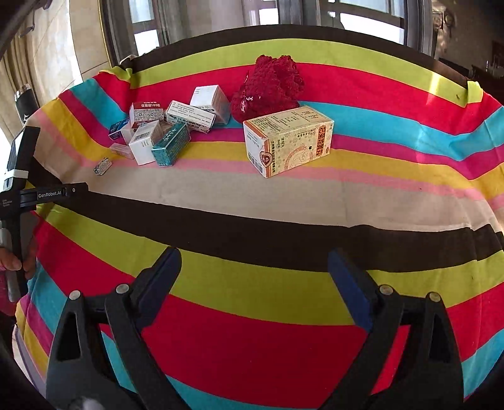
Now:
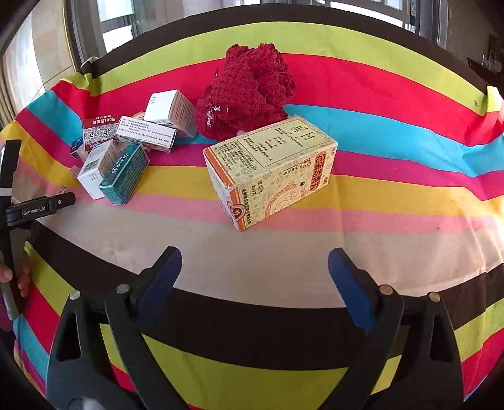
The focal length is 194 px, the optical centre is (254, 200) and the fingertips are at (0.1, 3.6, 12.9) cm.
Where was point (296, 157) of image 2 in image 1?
[305, 126]
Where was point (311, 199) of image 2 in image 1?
[317, 162]
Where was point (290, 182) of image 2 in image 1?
[301, 144]
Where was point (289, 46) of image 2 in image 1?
[301, 57]
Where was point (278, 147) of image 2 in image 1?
[294, 121]
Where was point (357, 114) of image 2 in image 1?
[353, 109]
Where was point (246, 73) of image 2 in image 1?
[272, 75]
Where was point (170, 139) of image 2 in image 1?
[210, 121]
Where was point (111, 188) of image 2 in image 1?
[164, 149]
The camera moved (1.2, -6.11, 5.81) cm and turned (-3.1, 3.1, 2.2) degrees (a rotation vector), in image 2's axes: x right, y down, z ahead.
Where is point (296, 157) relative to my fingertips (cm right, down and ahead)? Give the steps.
Match in image 1: (305, 126)
Lens distortion: too large to triangulate
Depth by eye ≈ 13.5 cm
Right of the camera = (x − centre x) × depth ÷ focal length = (296 − 254) × 13.5 ÷ 194 = 2.9 cm
Down from the camera = (y − centre y) × depth ÷ focal length = (157 − 200) × 13.5 ÷ 194 = -3.0 cm
From the fingertips = (right, down, depth) − fingertips = (2.9, -3.0, 13.5) − (0.1, 3.6, 12.9) = (2.8, -6.6, 0.6) cm
Between the fingers? no
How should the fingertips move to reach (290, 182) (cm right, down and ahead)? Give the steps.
Match in image 1: (301, 144)
Lens distortion: too large to triangulate
Depth by eye ≈ 14.6 cm
Right of the camera = (x − centre x) × depth ÷ focal length = (290 − 254) × 14.6 ÷ 194 = 2.7 cm
Down from the camera = (y − centre y) × depth ÷ focal length = (182 − 200) × 14.6 ÷ 194 = -1.4 cm
From the fingertips = (right, down, depth) − fingertips = (2.7, -1.4, 14.6) − (0.1, 3.6, 12.9) = (2.6, -5.0, 1.7) cm
Between the fingers? no
